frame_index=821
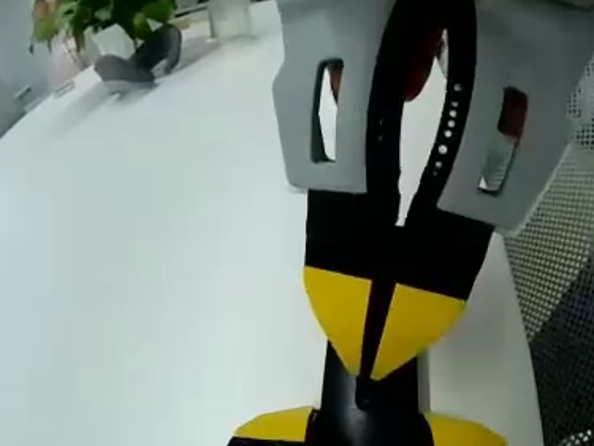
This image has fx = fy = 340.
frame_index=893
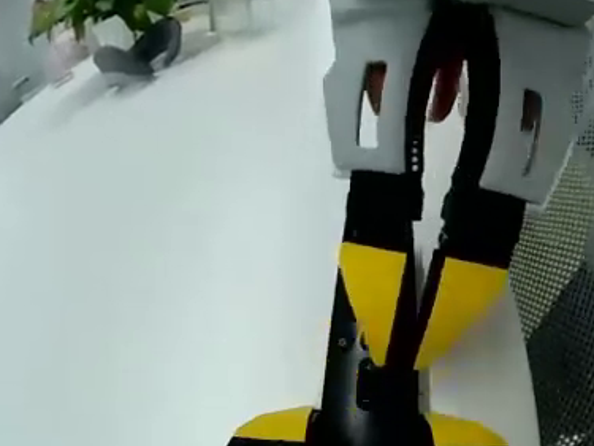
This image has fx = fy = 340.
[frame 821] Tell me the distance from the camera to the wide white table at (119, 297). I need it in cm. Estimated at 19.3 cm.
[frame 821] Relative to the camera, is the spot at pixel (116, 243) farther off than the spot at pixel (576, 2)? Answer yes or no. Yes.
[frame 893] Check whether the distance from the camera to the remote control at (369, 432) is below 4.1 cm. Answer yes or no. No.
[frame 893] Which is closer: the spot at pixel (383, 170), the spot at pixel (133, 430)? The spot at pixel (383, 170), I think.
